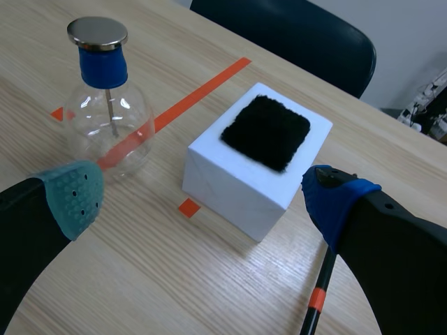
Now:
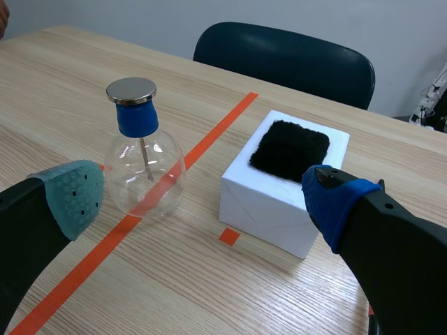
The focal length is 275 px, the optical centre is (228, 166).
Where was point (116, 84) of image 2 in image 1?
[81, 22]
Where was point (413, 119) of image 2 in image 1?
[404, 114]
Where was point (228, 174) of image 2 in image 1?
[195, 144]
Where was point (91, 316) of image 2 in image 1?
hidden
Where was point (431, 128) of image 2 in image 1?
[419, 126]
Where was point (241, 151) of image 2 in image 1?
[215, 122]
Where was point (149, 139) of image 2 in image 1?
[115, 92]
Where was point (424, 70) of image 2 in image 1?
[427, 65]
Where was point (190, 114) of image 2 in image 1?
[174, 70]
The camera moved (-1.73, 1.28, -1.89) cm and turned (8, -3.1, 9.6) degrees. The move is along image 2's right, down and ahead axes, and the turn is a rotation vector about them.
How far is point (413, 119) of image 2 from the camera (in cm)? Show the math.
Same point in image 1: (404, 114)
Lens distortion: small
With the camera's turn undone = (404, 114) rotated by (-8, 3.1, -9.6) degrees = (413, 122)
Parallax in y = 122 − 119 = 3 px, too small to triangulate
Estimated depth ≈ 172.9 cm
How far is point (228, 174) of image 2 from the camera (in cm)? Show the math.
Same point in image 1: (195, 144)
Lens distortion: small
With the camera's turn undone = (195, 144) rotated by (-8, 3.1, -9.6) degrees = (210, 187)
Parallax in x = 210 − 228 = -18 px
Pixels from centre = 210 − 228 = -18 px
Depth = (focal length × move right − pixels from centre × move ahead) / parallax = (275 × (-1.73) − (-18) × (-1.89)) / (-18) = (-475.75 − 34.02) / (-18) = -509.77 / (-18) = 28.3 cm
